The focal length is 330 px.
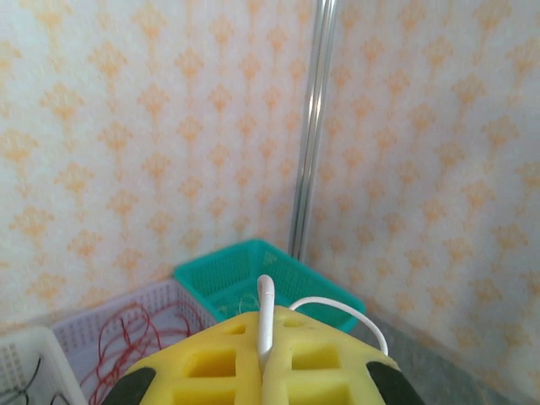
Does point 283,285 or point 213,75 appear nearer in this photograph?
point 213,75

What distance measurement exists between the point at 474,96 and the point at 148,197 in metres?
0.636

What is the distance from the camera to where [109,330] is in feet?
2.164

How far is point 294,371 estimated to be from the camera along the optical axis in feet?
0.199

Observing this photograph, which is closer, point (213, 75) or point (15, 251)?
point (15, 251)

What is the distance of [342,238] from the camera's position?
0.893 m

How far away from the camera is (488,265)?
25.27 inches

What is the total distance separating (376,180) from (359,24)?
1.144 ft

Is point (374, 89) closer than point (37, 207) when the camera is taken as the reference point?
No

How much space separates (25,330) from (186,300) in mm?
280

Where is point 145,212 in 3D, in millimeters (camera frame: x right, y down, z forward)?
(-236, 17, 649)

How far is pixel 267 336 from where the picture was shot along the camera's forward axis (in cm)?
7.2

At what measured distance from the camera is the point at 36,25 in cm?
44.0

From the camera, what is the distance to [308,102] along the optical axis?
836 mm

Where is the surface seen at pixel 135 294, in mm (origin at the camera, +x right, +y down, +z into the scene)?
(-269, 189, 681)

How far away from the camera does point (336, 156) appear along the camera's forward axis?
84.8cm

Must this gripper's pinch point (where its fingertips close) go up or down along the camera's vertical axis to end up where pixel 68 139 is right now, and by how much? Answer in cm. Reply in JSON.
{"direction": "up", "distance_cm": 13.4}

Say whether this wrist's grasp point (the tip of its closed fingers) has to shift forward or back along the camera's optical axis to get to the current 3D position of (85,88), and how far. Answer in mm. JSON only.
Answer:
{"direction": "forward", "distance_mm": 411}

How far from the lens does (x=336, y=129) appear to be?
83.0cm

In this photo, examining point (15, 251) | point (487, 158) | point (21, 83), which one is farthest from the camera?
point (487, 158)

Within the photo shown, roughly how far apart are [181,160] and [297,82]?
34.7 centimetres

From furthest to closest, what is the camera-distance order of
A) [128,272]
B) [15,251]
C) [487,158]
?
[128,272], [487,158], [15,251]

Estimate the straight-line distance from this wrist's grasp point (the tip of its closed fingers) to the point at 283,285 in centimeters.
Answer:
74.3

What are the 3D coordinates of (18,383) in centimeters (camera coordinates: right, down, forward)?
(-40.9, 29.8, 54.6)

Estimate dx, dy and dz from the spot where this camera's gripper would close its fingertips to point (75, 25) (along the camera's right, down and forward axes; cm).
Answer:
(-27.3, -28.8, 37.5)

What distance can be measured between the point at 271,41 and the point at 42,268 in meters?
0.617

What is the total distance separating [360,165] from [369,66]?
22.5 cm
